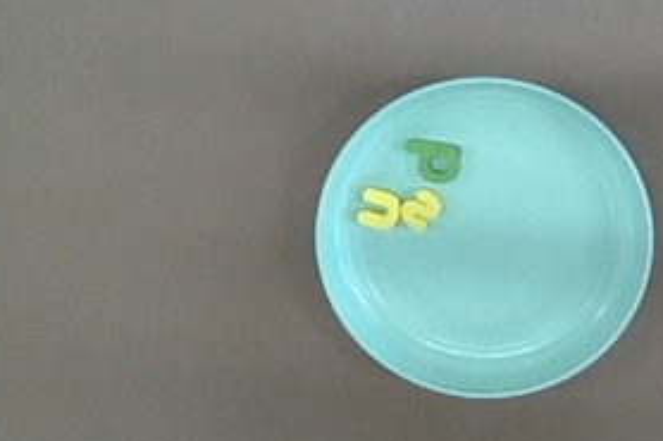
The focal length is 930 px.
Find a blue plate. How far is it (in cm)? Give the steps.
Location: (482, 210)
Opposite edges: (315, 238), (652, 238)
Apparent size = 652 − 315 = 337 px
Real size ≈ 19.9 cm
Depth = focal length × real size ÷ apparent size = 930 × 19.9 ÷ 337 = 54.9 cm
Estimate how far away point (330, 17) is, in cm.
54.3
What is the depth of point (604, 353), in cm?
58.2
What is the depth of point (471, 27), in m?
0.54
